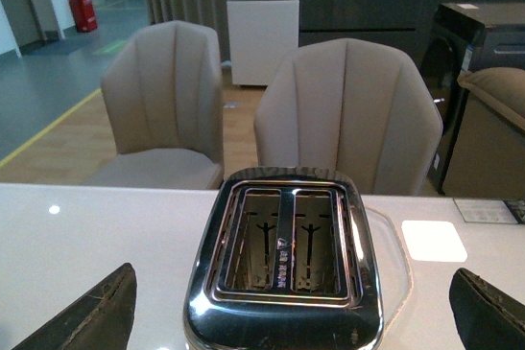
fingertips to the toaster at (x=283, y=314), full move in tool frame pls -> 8 mm right, 145 mm down, 121 mm forward
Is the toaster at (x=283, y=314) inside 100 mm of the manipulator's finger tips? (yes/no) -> no
